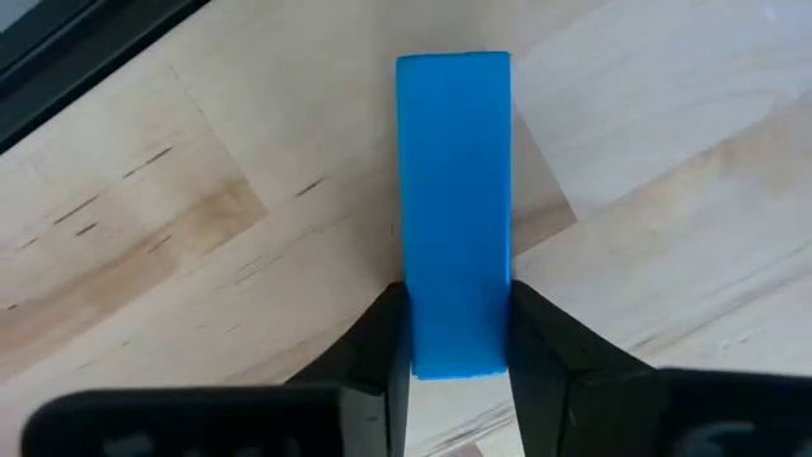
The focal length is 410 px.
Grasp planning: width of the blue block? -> roughly 0.9 inches
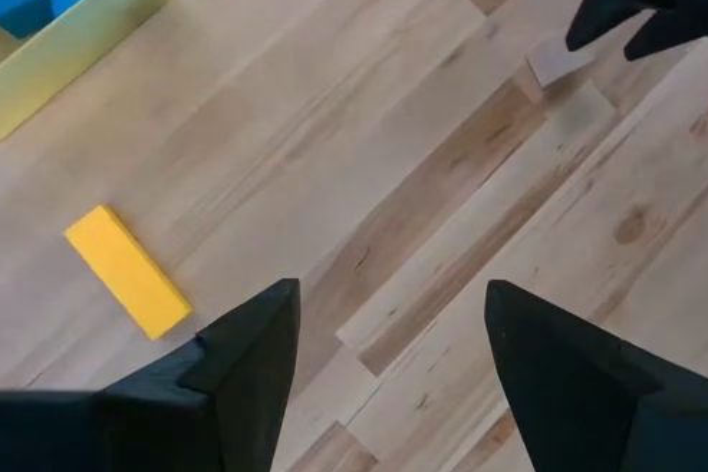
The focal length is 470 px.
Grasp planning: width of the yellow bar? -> roughly 1.3 inches
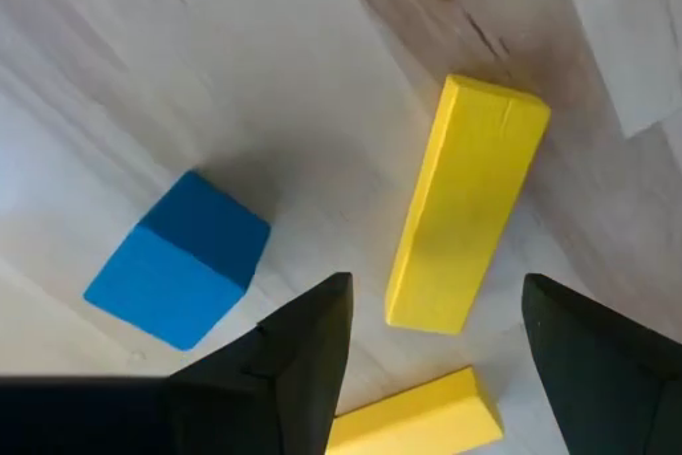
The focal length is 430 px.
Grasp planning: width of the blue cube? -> roughly 1.1 inches
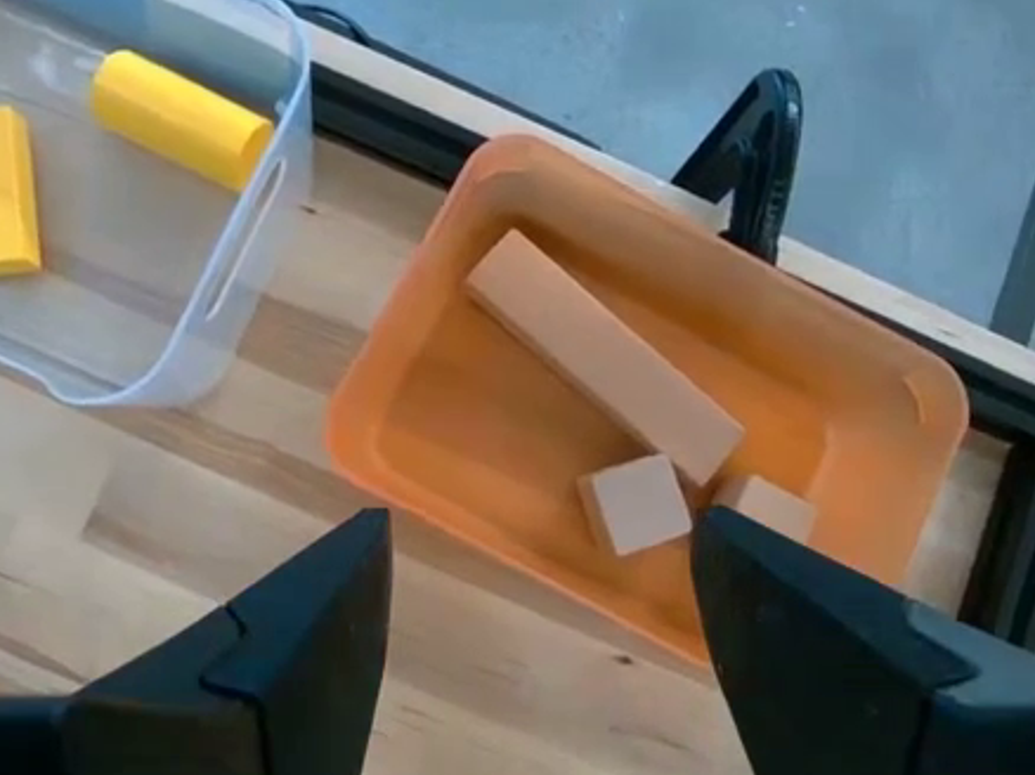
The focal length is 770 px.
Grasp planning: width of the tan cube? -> roughly 1.3 inches
